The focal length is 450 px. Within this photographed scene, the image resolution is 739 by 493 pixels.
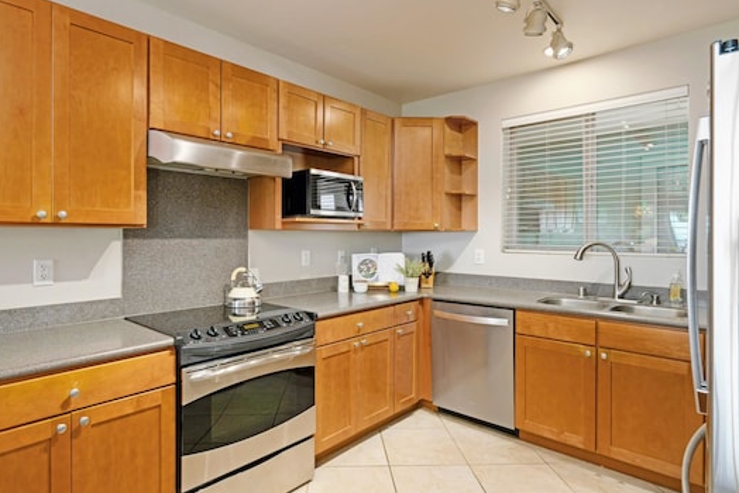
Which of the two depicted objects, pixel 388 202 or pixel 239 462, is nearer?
pixel 239 462

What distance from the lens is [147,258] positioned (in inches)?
92.8

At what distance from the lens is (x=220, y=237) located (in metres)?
2.70

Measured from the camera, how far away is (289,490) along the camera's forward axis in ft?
7.52

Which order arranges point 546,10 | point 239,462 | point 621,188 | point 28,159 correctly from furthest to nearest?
point 621,188
point 546,10
point 239,462
point 28,159

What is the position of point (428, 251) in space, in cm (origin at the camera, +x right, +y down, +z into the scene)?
(50, 5, 402)

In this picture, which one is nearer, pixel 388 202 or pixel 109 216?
pixel 109 216

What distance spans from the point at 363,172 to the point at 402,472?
1960mm

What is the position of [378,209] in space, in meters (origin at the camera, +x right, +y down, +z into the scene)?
(0.06, -0.27, 3.40)

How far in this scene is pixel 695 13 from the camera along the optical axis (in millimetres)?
2633

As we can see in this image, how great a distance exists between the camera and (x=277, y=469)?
2206 mm

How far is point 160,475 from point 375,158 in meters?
2.43

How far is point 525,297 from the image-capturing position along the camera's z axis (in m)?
3.16

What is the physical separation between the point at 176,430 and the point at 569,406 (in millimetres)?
2174

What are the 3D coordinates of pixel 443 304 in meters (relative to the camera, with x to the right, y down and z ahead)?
(0.51, 0.41, 3.20)

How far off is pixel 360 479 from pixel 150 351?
4.57 feet

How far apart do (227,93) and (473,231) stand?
2233mm

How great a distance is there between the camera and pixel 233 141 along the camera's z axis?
93.3 inches

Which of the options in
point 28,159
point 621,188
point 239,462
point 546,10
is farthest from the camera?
point 621,188

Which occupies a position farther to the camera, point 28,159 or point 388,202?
point 388,202

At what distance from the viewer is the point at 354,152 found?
10.4 ft

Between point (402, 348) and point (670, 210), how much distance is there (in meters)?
1.89

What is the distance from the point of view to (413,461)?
8.76 ft
